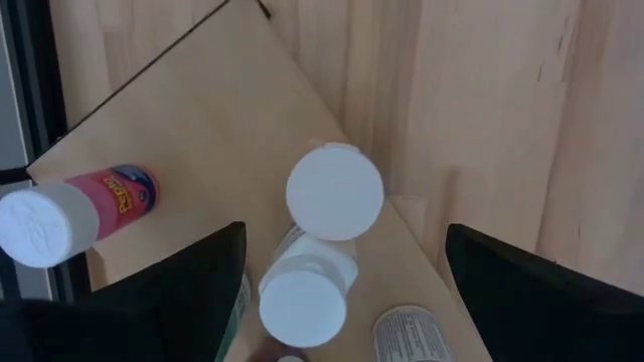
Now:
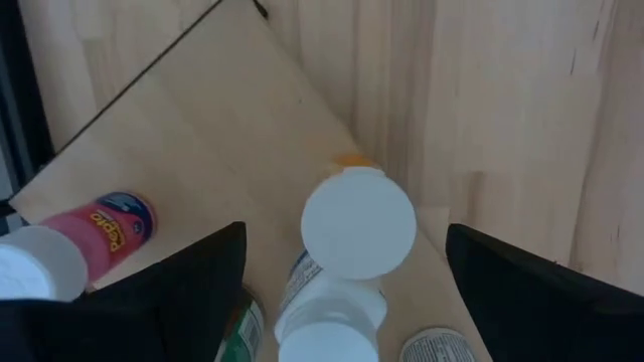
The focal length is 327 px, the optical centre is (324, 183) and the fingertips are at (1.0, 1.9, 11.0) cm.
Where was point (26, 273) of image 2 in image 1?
[50, 218]
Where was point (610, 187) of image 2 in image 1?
[573, 186]
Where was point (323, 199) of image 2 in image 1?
[306, 169]
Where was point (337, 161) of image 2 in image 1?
[321, 139]
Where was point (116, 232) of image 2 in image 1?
[124, 196]
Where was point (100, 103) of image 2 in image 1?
[114, 87]
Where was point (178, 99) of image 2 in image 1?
[187, 83]
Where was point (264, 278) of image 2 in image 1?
[253, 250]
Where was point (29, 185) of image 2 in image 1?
[46, 154]
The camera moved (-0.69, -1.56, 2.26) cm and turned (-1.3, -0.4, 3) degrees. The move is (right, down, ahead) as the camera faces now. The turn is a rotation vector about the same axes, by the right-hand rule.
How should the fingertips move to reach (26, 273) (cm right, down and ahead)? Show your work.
In image 1: (50, 218)
Lens distortion: small
With the camera's turn undone = (50, 218) rotated by (1.3, 0.4, -3) degrees = (57, 224)
Parallax in y = 224 - 273 = -49 px
Pixels from centre = 224 - 183 = 41 px
Depth = (focal length · move down - pixels from centre · move ahead) / parallax = (327 · (-1.56) - 41 · 2.26) / (-49) = (-510.12 - 92.66) / (-49) = -602.78 / (-49) = 12.3 cm
Right of the camera ≈ -11.4 cm
Down from the camera ≈ 3.4 cm
From the fingertips = (right, down, depth) - fingertips = (-11.4, 3.4, 12.3) - (1.0, 1.9, 11.0) = (-12.4, 1.5, 1.3) cm
If I closed now, would that point be between the fingertips? no
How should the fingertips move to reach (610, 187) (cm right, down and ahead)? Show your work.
In image 1: (573, 186)
Lens distortion: small
With the camera's turn undone = (573, 186) rotated by (1.3, 0.4, -3) degrees = (576, 165)
Parallax in x = 576 - 610 = -34 px
Pixels from centre = 576 - 324 = 252 px
Depth = (focal length · move right - pixels from centre · move ahead) / parallax = (327 · (-0.69) - 252 · 2.26) / (-34) = (-225.63 - 569.52) / (-34) = -795.15 / (-34) = 23.4 cm
Right of the camera ≈ 20.8 cm
Down from the camera ≈ 0.3 cm
From the fingertips = (right, down, depth) - fingertips = (20.8, 0.3, 23.4) - (1.0, 1.9, 11.0) = (19.8, -1.6, 12.4) cm
If I closed now, would that point be between the fingertips? no
